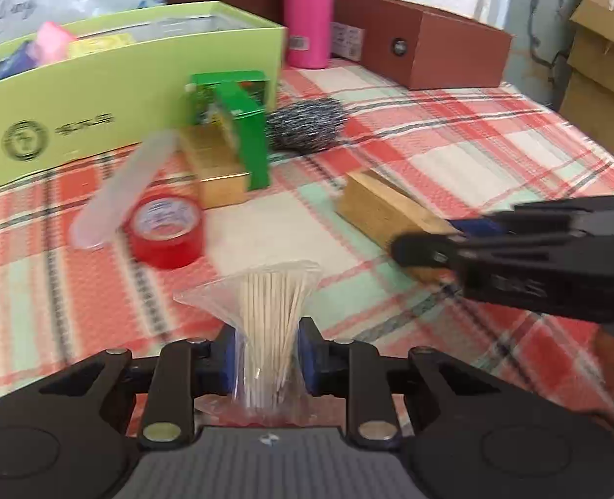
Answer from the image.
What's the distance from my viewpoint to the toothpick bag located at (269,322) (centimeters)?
14.3 cm.
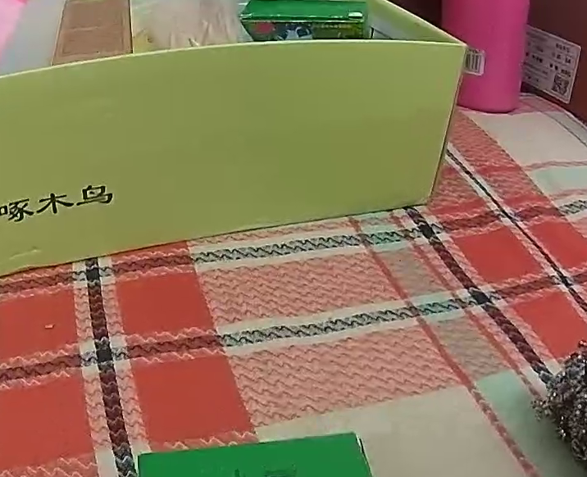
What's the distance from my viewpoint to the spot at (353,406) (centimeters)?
19.2 cm.
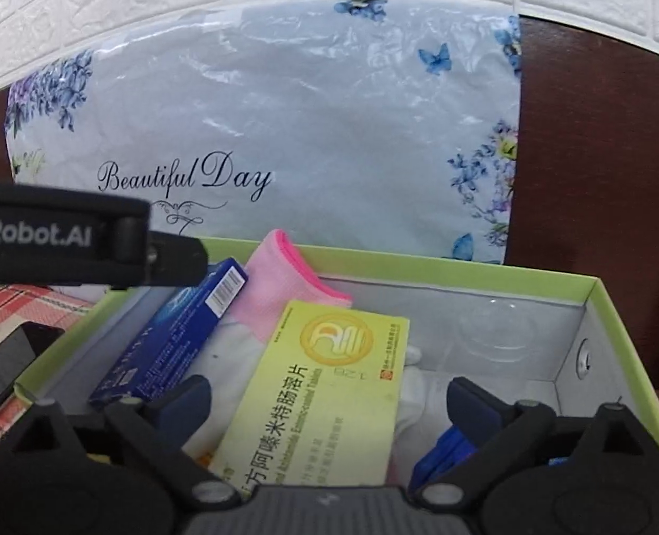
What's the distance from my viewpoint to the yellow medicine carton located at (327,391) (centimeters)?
16.1 cm.
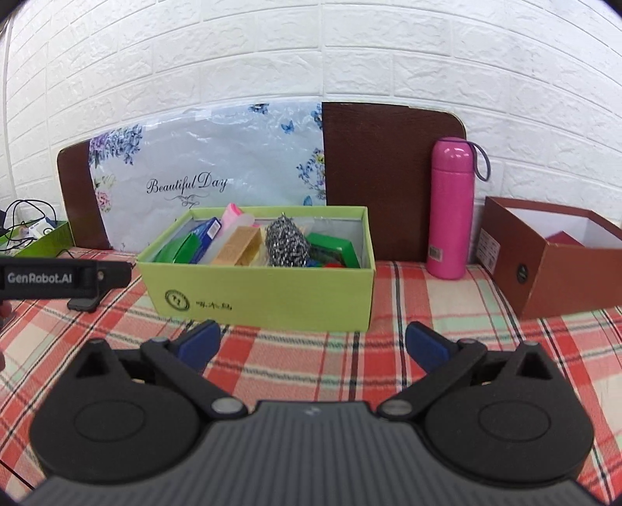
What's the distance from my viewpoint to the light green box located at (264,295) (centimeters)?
29.7 cm.
